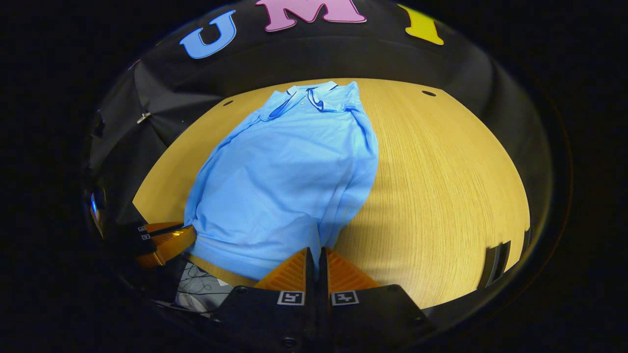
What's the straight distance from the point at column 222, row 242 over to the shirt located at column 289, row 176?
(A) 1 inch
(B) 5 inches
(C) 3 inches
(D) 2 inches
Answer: B
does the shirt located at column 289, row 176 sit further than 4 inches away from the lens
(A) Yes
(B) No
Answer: A
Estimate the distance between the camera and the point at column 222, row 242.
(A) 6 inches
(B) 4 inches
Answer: A
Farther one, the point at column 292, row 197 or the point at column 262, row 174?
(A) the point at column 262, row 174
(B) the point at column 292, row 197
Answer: A
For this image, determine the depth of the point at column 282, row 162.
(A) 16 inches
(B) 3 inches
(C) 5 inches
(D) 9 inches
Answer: D
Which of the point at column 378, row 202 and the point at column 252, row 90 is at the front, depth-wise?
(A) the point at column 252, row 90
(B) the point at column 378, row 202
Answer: B
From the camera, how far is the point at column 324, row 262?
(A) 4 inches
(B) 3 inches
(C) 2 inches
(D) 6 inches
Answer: A
